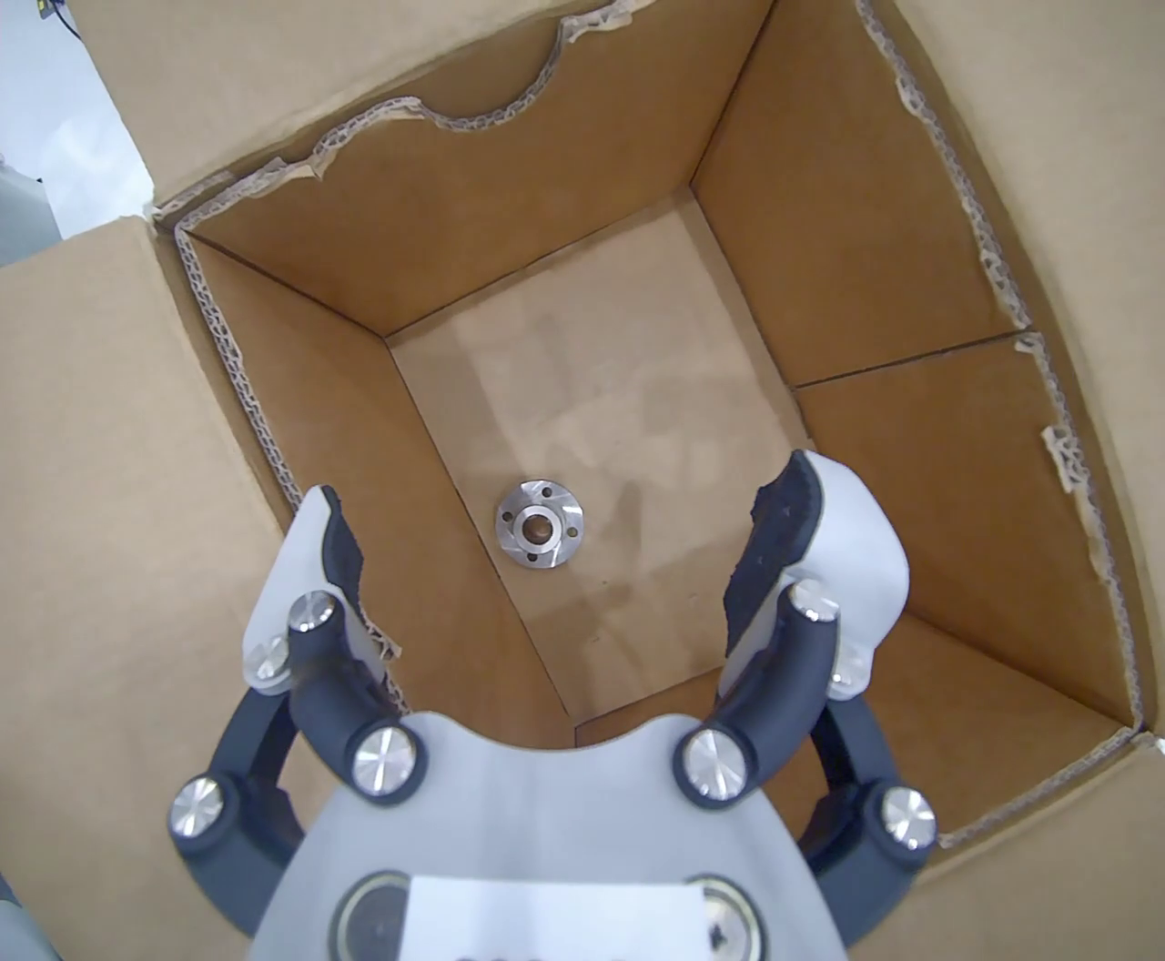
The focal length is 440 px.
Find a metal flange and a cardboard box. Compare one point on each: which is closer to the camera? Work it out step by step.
Metal flange: pixel (540, 537), depth: about 27.6 cm
Cardboard box: pixel (865, 256), depth: about 16.1 cm
Compare the depths: 16.1 < 27.6
Closer: cardboard box
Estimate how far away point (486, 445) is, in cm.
28.0
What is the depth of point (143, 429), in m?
0.12
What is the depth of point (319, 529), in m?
0.10
